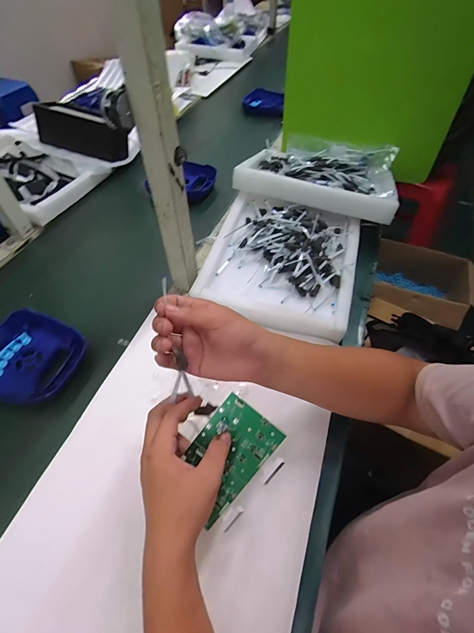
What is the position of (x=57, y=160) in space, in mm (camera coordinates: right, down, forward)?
(-499, -435, 886)

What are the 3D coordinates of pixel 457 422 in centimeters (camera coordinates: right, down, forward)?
(23.0, 11.0, 33.1)

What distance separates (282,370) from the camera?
378 millimetres

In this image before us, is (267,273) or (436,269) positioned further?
(436,269)

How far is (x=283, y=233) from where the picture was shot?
648mm

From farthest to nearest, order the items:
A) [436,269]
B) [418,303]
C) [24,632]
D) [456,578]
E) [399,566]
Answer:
[436,269] → [418,303] → [24,632] → [399,566] → [456,578]

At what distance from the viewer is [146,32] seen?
336 mm

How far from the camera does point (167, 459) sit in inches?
12.53

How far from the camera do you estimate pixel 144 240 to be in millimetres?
804

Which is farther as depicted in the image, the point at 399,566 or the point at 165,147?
the point at 165,147

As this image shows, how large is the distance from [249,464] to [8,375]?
0.437 m

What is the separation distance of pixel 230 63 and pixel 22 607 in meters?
1.752

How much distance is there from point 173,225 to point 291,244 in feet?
0.756

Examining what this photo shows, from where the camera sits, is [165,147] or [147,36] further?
[165,147]

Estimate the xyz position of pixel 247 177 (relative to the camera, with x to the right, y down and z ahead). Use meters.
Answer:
(0.023, -0.301, 0.687)

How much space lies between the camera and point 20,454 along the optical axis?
2.233 feet

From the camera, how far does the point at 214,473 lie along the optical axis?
1.034 ft

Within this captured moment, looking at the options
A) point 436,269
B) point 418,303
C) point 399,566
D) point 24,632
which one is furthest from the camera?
point 436,269

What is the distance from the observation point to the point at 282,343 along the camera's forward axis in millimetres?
385

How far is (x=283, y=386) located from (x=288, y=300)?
23.7cm

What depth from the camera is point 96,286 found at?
81.0 cm

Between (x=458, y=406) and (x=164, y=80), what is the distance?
1.641 ft

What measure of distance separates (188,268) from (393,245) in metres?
1.173
